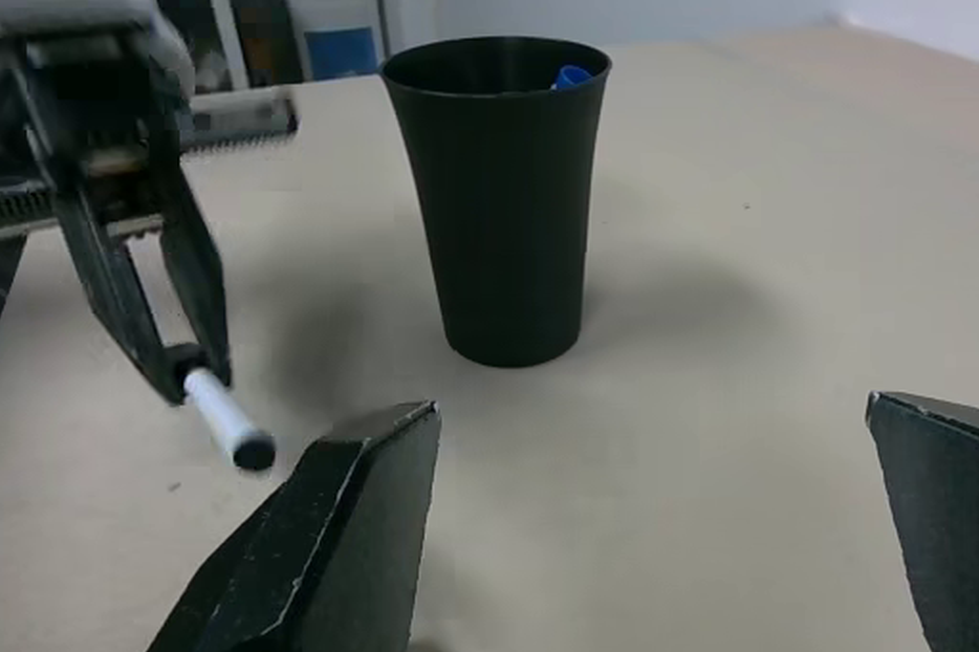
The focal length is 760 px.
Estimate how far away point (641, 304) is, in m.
0.329
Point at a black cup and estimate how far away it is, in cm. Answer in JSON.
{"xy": [482, 157], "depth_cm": 23.7}
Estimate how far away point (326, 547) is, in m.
0.065
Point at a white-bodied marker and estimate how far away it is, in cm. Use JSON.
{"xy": [226, 431], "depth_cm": 20.1}
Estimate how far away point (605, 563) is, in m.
0.213
